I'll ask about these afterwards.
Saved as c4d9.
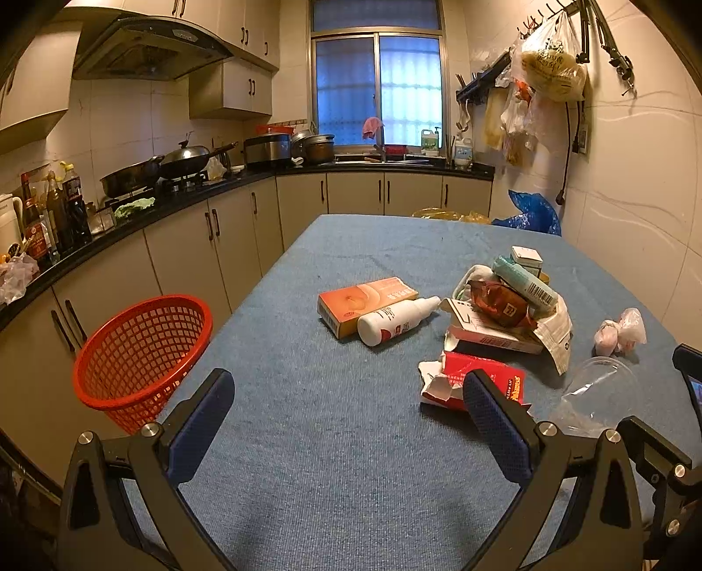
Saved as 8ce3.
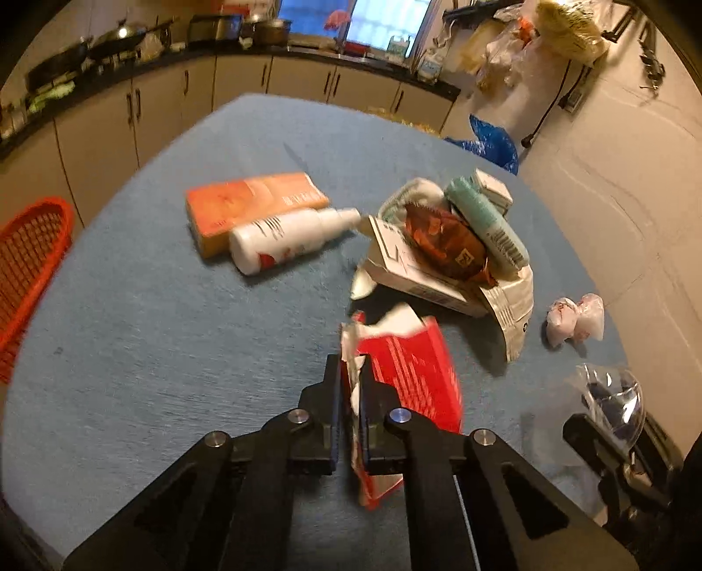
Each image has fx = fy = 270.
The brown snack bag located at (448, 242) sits 146 mm from the camera.
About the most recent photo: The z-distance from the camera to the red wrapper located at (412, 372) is 122 mm.
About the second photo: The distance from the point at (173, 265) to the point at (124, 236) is 62 mm.
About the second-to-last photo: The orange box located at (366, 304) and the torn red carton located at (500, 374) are 146 mm apart.
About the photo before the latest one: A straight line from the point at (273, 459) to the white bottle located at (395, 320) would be 160 mm long.
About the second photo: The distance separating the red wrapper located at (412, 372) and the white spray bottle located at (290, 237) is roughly 107 mm.
